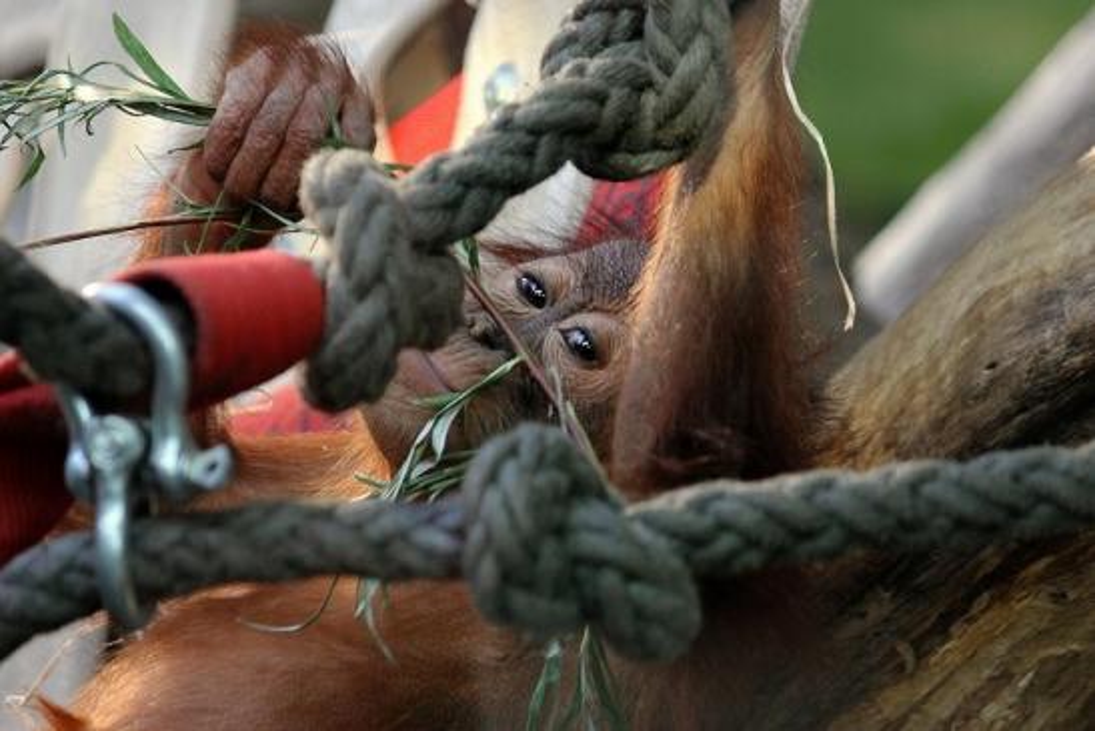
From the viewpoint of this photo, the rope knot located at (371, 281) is 94.3 cm away.
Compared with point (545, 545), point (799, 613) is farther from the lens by 37.2 cm.
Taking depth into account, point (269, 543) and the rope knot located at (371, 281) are 10.6 cm apart.
